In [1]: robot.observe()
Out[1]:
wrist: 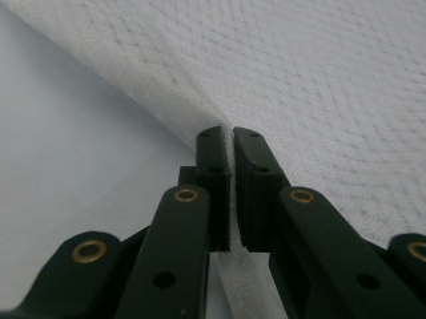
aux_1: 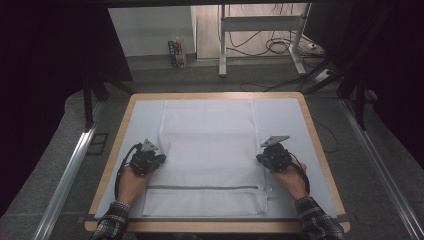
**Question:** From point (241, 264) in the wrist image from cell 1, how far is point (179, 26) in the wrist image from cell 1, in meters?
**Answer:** 0.14 metres

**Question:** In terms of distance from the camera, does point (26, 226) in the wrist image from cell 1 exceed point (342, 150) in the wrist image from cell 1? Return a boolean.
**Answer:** False

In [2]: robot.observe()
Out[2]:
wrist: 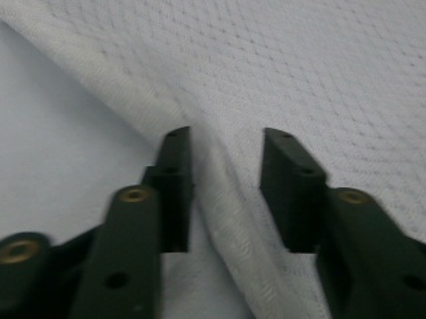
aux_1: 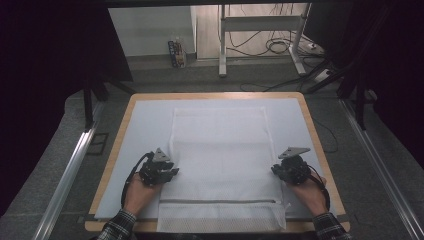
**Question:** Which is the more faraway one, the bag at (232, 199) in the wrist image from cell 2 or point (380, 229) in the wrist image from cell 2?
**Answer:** The bag at (232, 199) in the wrist image from cell 2

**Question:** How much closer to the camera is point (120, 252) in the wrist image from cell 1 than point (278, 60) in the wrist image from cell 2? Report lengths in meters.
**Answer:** 0.08 metres

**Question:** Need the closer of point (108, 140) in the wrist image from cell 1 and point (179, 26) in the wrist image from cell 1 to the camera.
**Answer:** Point (108, 140) in the wrist image from cell 1

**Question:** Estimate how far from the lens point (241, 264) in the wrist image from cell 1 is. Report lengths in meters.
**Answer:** 0.10 metres

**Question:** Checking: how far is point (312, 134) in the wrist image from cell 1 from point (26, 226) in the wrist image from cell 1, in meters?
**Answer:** 0.13 metres

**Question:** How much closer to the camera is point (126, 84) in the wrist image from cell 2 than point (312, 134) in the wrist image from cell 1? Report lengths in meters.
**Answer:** 0.03 metres

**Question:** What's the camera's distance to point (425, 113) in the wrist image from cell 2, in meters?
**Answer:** 0.13 metres

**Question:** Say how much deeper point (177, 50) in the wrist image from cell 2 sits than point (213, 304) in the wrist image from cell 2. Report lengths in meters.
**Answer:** 0.03 metres

